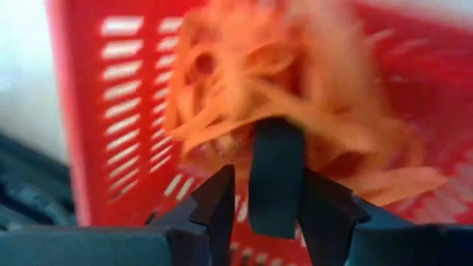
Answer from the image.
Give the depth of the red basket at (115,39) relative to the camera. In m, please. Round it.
About 0.07 meters from the camera.
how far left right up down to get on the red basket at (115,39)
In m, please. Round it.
0.05 meters left and 0.06 meters up in the end effector's frame.
